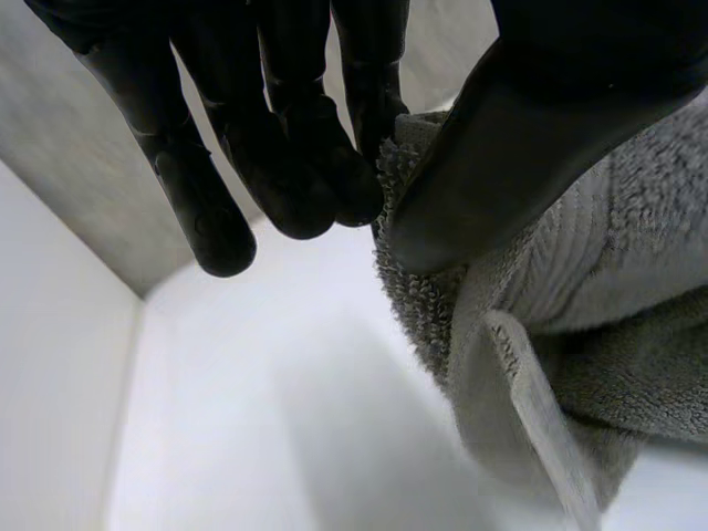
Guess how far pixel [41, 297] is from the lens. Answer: Roughly 488 millimetres
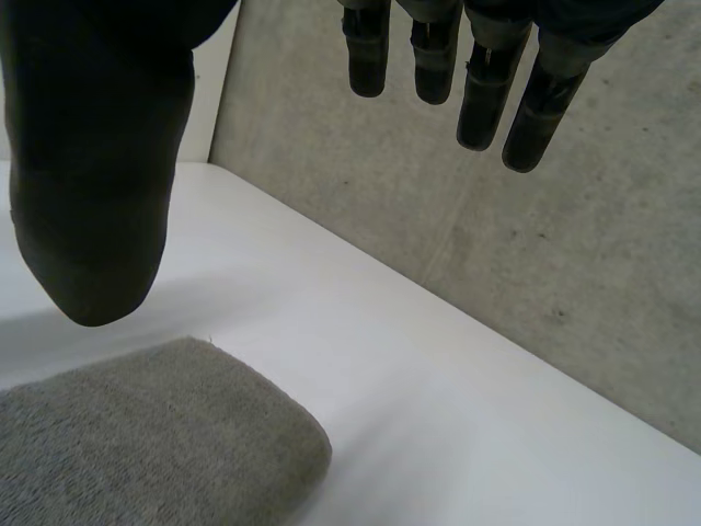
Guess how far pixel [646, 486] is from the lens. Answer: Roughly 469 millimetres
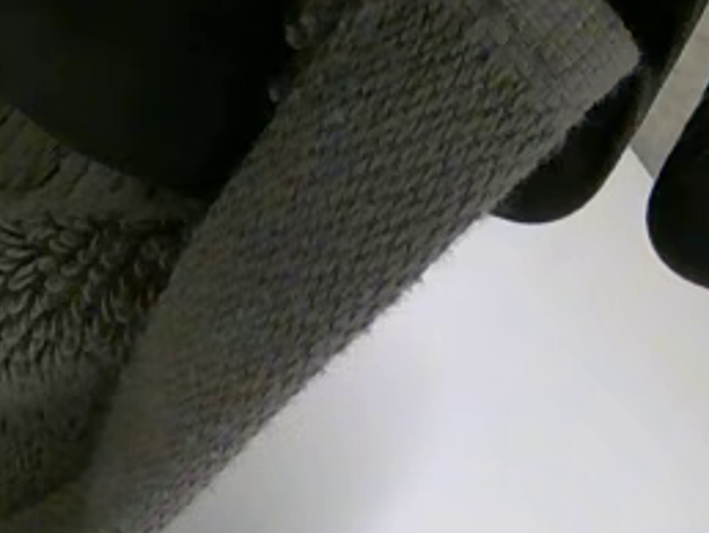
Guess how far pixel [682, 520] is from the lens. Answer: Roughly 407 millimetres
